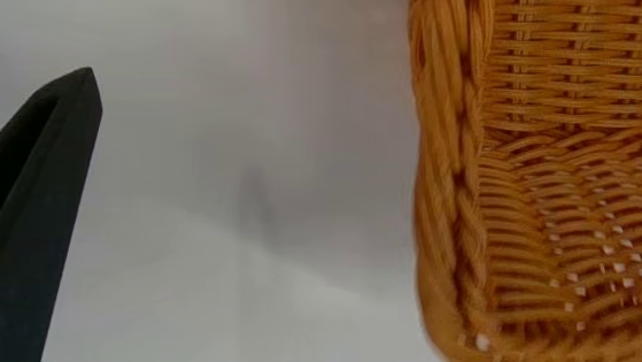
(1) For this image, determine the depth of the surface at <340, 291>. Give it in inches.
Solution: It's about 10.4 in away.
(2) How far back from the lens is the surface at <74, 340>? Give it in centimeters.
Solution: The depth is 24.0 cm.
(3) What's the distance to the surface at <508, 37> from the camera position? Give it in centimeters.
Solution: Estimated at 24.0 cm.
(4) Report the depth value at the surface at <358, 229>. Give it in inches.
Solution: Estimated at 10.1 in.
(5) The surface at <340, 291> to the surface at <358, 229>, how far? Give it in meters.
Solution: Straight line: 0.024 m.
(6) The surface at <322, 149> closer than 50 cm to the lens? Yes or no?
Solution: Yes
